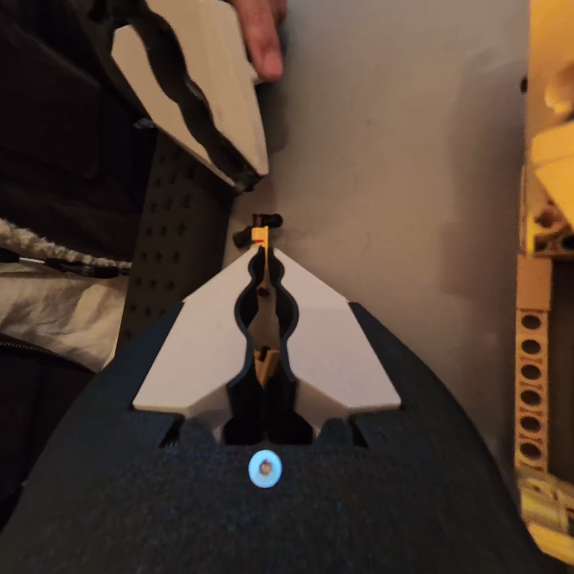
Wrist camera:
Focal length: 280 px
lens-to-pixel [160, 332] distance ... 0.08 m
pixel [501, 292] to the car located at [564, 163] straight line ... 0.05 m
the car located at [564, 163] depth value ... 0.07 m
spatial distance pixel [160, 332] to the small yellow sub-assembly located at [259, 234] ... 0.08 m
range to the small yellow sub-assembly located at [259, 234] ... 0.14 m
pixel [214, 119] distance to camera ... 0.11 m
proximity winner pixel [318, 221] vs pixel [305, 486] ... pixel [305, 486]
